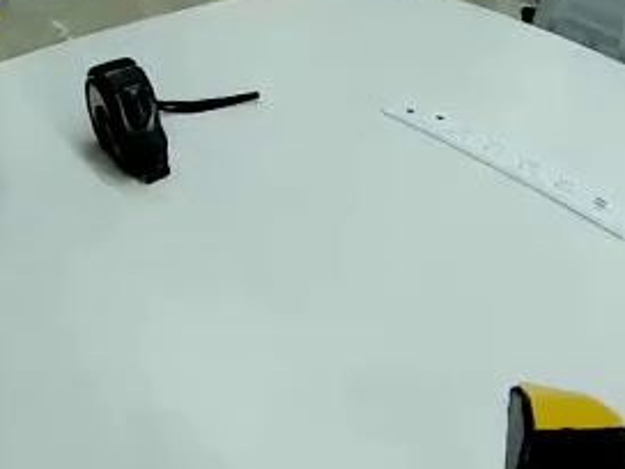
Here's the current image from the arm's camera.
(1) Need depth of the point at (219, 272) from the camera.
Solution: About 32.1 centimetres from the camera.
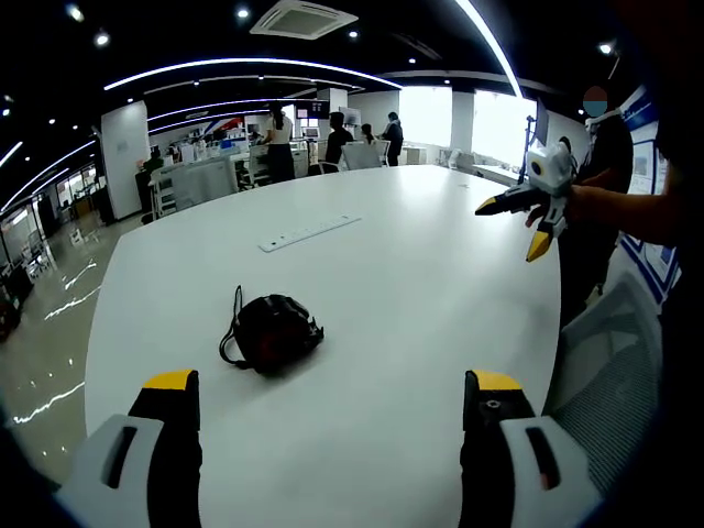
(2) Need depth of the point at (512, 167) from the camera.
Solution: About 362.3 centimetres from the camera.
